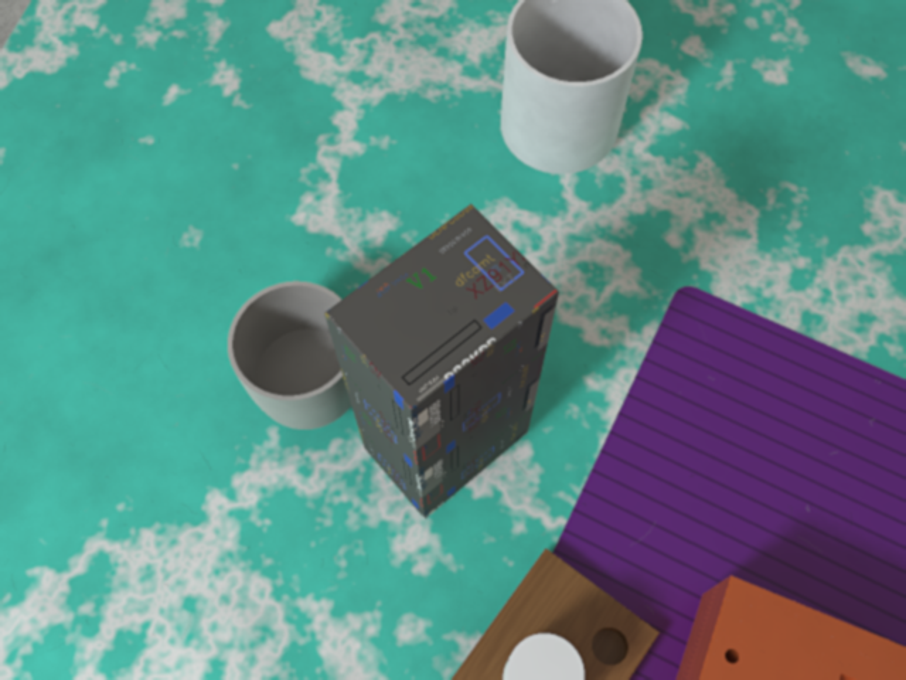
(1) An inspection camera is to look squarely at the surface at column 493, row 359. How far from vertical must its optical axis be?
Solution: 90°
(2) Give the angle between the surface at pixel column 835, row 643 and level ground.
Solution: 0°
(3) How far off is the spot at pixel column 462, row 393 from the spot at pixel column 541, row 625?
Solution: 19.5 cm
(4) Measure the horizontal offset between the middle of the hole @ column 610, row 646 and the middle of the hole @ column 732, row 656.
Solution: 5.8 cm
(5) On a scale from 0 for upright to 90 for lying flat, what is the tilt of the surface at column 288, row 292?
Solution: 2°
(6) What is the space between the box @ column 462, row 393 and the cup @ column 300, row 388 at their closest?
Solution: 2.4 cm
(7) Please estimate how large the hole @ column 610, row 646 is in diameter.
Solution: 2.2 cm
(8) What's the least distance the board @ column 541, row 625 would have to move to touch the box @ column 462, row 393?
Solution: 6.5 cm
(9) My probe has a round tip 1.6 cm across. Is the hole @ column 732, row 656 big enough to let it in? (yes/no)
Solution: No
